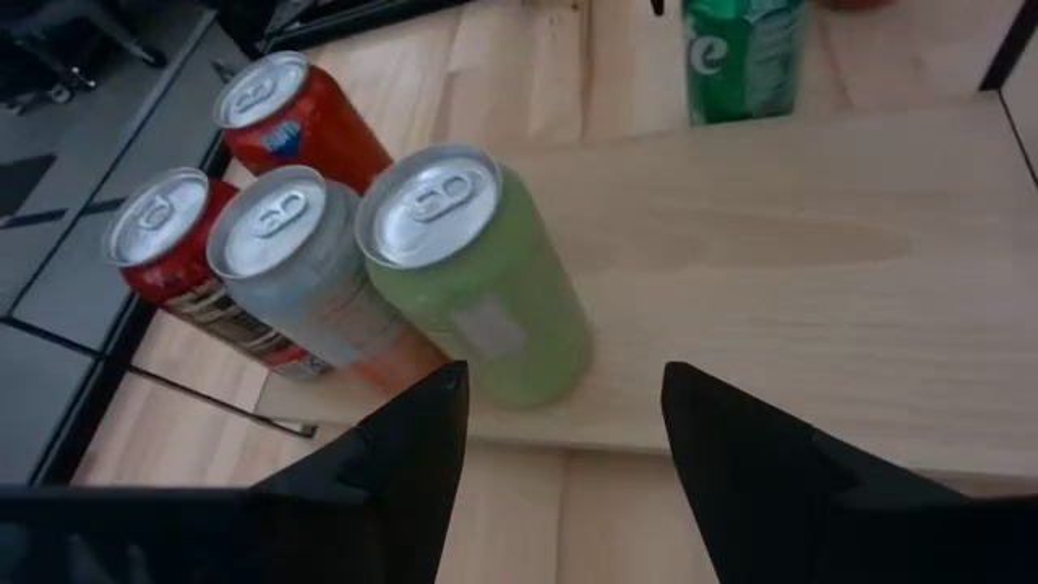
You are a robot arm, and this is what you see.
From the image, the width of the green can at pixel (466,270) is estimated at 5.7 cm.
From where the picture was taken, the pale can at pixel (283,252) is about 18.4 cm away.
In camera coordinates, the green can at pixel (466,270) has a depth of 16.7 cm.
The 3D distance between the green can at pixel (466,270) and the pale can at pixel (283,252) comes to 6.9 cm.
